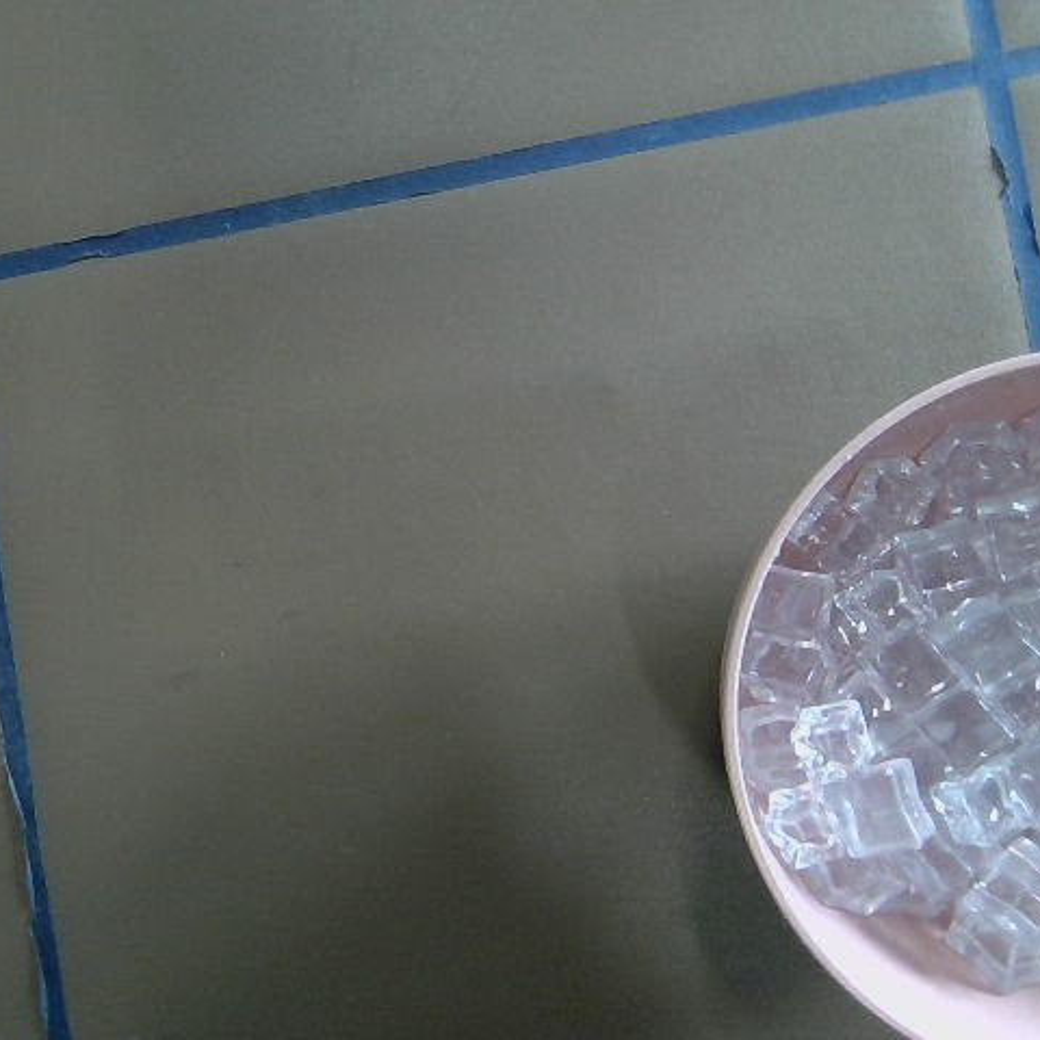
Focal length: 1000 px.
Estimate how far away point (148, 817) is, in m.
0.388
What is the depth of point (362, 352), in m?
0.386
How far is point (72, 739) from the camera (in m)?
0.392
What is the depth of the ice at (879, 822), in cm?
30.3
